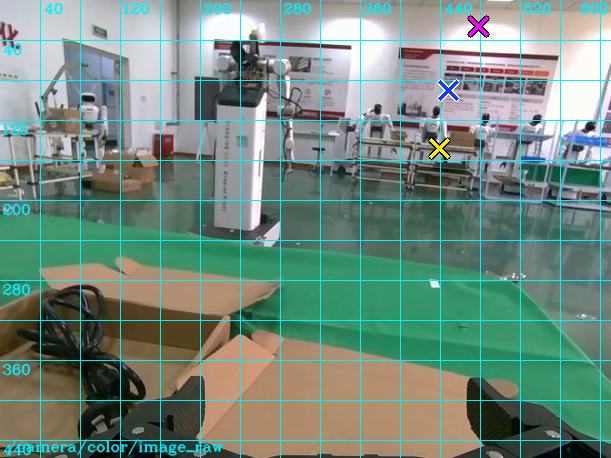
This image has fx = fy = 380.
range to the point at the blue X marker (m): 6.29
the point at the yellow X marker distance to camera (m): 6.14
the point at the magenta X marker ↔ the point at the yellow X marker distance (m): 2.07
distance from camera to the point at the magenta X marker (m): 6.03
